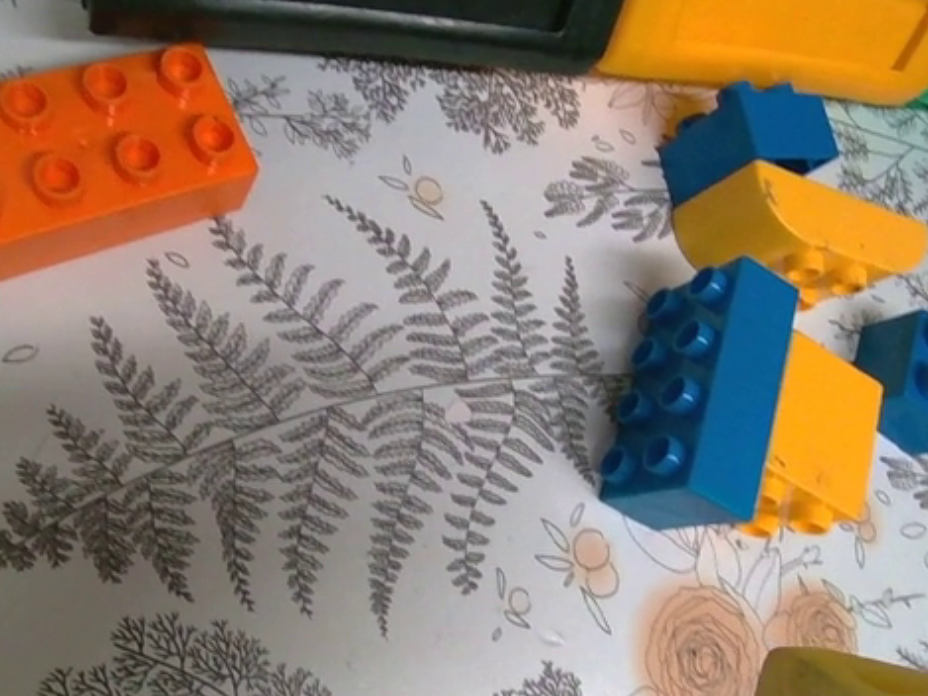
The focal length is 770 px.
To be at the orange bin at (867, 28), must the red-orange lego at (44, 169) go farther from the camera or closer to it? farther
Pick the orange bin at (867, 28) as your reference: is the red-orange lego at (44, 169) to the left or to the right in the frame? left
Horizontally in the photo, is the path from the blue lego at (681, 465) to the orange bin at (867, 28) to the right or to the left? right
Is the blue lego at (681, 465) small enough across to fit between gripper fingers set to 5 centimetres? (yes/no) yes
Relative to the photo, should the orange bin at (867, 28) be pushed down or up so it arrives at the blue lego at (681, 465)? down
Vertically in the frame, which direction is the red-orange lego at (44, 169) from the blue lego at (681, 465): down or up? up
